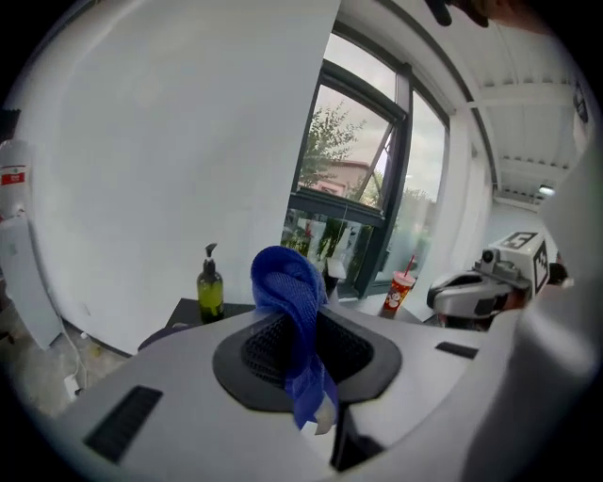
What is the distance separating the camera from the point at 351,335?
64 millimetres

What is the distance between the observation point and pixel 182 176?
321mm

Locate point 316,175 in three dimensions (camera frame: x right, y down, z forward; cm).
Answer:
(8.7, -36.3, 80.4)

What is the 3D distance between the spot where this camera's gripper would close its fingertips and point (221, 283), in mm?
274

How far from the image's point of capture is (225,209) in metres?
0.383

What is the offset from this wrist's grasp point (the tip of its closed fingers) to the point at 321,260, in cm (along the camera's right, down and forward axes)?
(14.9, 13.2, 97.0)

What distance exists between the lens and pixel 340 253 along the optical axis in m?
1.117

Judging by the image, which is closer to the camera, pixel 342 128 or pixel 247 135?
pixel 247 135

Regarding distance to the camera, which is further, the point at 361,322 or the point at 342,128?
the point at 342,128

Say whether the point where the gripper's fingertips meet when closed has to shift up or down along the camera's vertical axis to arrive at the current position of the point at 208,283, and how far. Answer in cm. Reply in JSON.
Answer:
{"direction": "down", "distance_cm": 4.9}

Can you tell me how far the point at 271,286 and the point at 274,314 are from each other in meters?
0.020

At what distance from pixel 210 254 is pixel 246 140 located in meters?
0.327

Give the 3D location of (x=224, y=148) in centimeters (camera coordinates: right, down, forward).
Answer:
(-21.9, -25.2, 33.9)

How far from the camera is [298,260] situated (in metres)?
0.103

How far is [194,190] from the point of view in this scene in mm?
343

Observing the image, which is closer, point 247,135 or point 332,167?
point 247,135

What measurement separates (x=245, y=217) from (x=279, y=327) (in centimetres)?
37.7

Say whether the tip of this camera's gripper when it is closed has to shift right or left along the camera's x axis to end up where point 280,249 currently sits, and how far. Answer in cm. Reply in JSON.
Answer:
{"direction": "left", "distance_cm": 2.4}

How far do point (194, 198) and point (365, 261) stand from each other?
1.123 metres

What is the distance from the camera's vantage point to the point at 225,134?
32.8 centimetres

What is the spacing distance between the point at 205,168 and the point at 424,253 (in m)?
2.291

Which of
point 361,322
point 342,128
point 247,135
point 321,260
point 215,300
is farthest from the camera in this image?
point 321,260

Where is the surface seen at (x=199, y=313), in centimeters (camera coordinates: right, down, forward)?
(-25.7, 19.6, 28.6)

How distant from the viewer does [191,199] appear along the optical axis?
34.6 centimetres

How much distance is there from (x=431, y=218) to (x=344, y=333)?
210.3 centimetres

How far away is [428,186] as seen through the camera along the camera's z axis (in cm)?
120.4

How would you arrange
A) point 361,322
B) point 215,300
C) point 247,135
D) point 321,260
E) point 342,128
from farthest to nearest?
point 321,260 → point 342,128 → point 247,135 → point 215,300 → point 361,322
